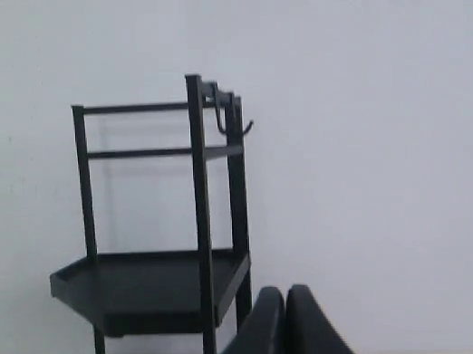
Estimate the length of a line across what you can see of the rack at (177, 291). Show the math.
True span ~ 22.8 cm
Edges: (86, 250), (249, 251)
Span in pixels = sqrt((249 - 86)**2 + (251 - 250)**2) = 163 px
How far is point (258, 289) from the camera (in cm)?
68.7
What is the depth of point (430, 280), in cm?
67.8
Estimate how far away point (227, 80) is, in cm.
64.3
